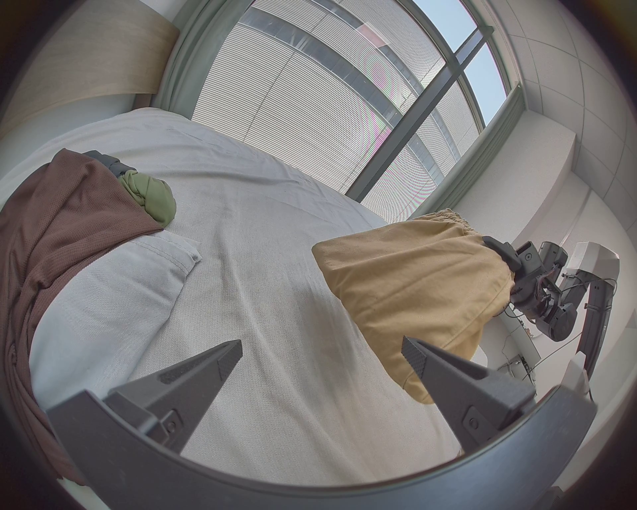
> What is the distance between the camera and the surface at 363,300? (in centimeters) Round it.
Looks like 19 cm.
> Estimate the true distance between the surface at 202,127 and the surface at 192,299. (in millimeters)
962 mm
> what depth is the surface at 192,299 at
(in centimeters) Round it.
About 18 cm.
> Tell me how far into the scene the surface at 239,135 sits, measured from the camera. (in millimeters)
890 mm, roughly.
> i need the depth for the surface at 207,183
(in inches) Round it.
Looks like 14 in.
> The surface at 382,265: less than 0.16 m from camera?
no
